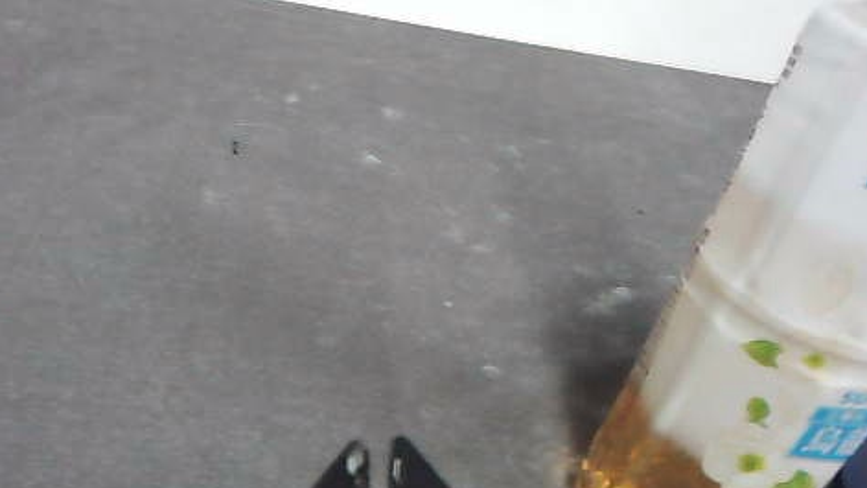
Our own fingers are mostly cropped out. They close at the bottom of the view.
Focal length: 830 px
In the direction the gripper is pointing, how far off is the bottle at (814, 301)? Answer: 0.077m
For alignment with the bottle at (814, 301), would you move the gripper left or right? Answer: right
